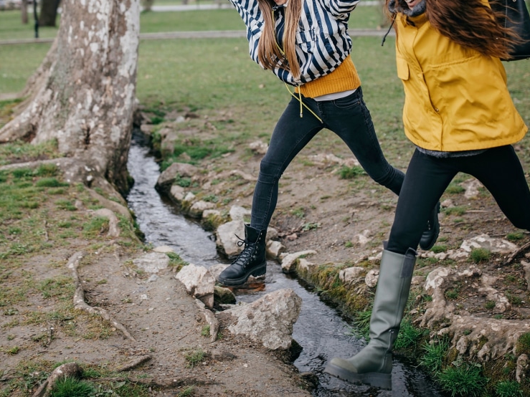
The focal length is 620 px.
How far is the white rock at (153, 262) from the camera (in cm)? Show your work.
Opposite edges: (132, 260), (169, 260)
Actual span ≈ 30.8 cm
Apparent span = 169 - 132 = 37 px
Depth = focal length · actual span / apparent span = 620 · 30.8 / 37 = 516.1 cm
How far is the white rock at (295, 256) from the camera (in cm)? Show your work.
Opposite edges: (282, 270), (313, 249)
Actual span ≈ 33.6 cm
Apparent span = √((313 - 282)² + (270 - 249)²) = 37 px
Depth = focal length · actual span / apparent span = 620 · 33.6 / 37 = 563.0 cm
